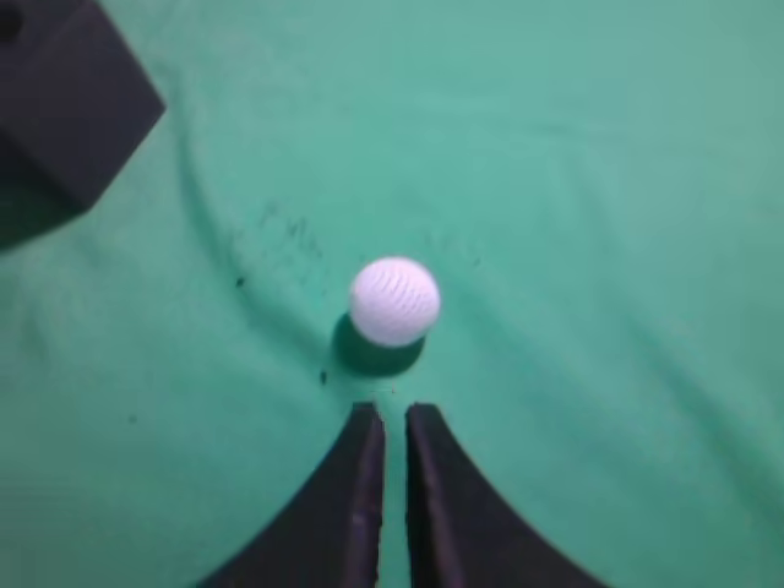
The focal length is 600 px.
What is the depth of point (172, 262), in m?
0.302
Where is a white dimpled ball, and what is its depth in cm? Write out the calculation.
Position in the image: (396, 299)
Edges: (350, 302), (440, 302)
Apparent size = 440 − 350 = 90 px
Real size ≈ 3.8 cm
Depth = focal length × real size / apparent size = 600 × 3.8 / 90 = 25.3 cm
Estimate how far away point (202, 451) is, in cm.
25.8
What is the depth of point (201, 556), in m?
0.239
